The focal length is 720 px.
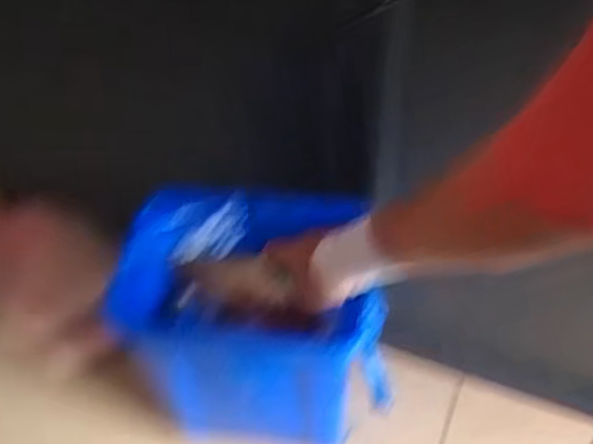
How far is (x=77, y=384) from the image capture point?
1347mm

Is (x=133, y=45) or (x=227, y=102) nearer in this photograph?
(x=133, y=45)

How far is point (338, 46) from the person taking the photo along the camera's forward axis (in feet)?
4.296

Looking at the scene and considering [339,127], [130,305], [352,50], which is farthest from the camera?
[339,127]

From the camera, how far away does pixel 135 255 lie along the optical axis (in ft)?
3.468

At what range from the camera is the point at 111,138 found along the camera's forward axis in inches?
56.01

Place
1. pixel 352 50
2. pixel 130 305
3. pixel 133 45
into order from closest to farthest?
1. pixel 130 305
2. pixel 133 45
3. pixel 352 50

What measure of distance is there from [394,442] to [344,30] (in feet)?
2.379

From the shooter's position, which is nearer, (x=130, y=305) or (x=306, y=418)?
(x=130, y=305)

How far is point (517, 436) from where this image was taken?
1.271 meters

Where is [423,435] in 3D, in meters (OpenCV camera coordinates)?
(0.221, 0.372, 1.256)

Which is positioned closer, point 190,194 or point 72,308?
point 190,194

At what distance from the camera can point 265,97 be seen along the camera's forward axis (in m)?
1.404

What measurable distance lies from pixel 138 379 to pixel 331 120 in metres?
0.651

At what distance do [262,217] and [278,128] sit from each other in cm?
42.9

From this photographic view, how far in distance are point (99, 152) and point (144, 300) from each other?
499 mm

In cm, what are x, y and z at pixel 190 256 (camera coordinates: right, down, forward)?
(-16.1, 5.2, 109.4)

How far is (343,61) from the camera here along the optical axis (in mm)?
1348

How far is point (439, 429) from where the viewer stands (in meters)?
1.268

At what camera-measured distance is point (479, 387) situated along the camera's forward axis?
1.337m

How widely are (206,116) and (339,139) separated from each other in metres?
0.319

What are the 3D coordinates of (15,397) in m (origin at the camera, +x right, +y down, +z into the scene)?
(-0.508, 0.318, 1.321)

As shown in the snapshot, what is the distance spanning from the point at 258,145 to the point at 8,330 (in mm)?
608
